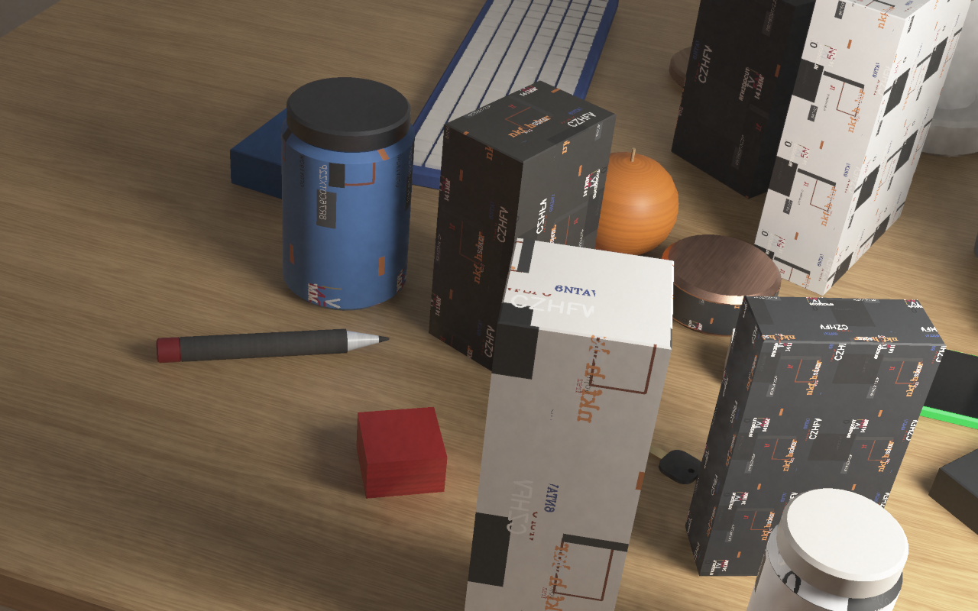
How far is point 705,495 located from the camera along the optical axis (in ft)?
2.223

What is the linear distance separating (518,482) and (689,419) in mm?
269

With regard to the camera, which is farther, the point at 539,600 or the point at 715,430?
the point at 715,430

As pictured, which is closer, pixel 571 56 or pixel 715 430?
pixel 715 430

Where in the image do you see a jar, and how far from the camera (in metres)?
(831, 556), 0.547 metres

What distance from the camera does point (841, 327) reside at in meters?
0.605

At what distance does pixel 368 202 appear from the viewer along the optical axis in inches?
31.55

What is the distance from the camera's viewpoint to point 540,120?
763 mm

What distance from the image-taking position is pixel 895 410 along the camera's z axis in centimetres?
62.4

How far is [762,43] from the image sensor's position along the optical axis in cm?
96.4

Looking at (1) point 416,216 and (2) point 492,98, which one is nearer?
(1) point 416,216

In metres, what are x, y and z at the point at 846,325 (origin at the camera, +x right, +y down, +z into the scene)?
(0.174, 0.010, 0.607)

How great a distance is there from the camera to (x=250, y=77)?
1126mm

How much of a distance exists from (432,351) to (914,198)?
0.472 meters

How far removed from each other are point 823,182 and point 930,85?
0.125 m

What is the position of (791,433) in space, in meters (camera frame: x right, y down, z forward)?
(0.152, 0.064, 0.628)

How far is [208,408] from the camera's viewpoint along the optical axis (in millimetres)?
763

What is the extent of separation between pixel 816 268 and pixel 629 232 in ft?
0.465
